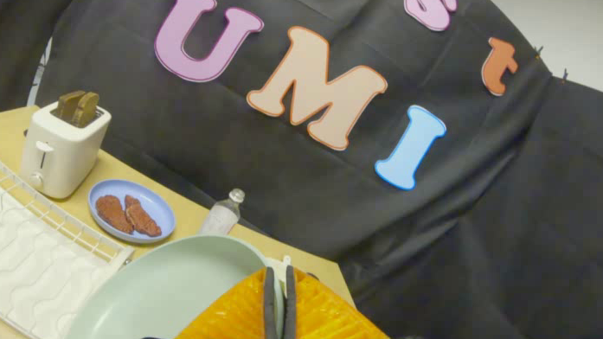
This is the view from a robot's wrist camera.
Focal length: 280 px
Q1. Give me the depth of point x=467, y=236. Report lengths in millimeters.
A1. 930 mm.

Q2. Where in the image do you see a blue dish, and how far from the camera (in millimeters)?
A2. x=131, y=211, 547 mm

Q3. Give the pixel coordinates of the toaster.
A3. x=60, y=148

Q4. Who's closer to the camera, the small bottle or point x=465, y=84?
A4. Going with the small bottle.

